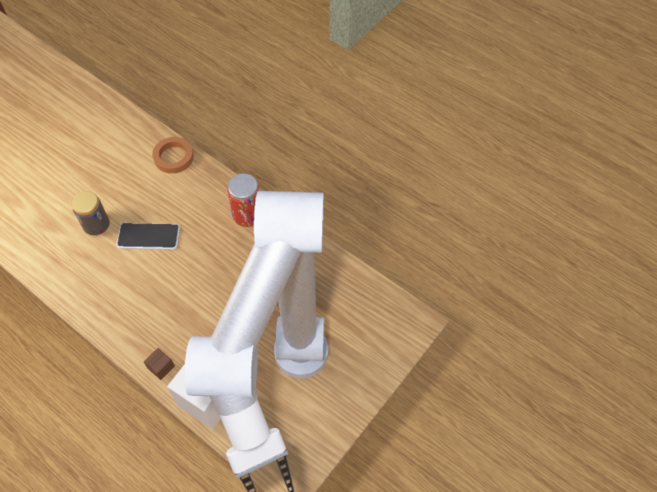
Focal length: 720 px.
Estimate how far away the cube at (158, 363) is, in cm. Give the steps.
Physical size: about 6.0 cm
Edges: (150, 355), (168, 373)
Apparent size = sqrt((168 - 150)^2 + (373 - 355)^2) = 25 px
Distance = focal length * physical size / apparent size = 720 * 6.0 / 25 = 172.8 cm
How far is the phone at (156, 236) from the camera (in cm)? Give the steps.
Physical size: about 15.8 cm
Edges: (118, 236), (178, 236)
Apparent size = 178 - 118 = 60 px
Distance = focal length * physical size / apparent size = 720 * 15.8 / 60 = 189.6 cm
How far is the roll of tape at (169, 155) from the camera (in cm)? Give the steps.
Physical size: about 11.2 cm
Edges: (153, 155), (193, 155)
Apparent size = 193 - 153 = 40 px
Distance = focal length * physical size / apparent size = 720 * 11.2 / 40 = 201.6 cm
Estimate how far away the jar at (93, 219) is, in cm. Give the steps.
Physical size: about 12.5 cm
Edges: (80, 192), (101, 234)
Apparent size = sqrt((101 - 80)^2 + (234 - 192)^2) = 47 px
Distance = focal length * physical size / apparent size = 720 * 12.5 / 47 = 191.5 cm
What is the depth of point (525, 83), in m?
3.18
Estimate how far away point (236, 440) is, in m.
1.21
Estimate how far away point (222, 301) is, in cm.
182.4
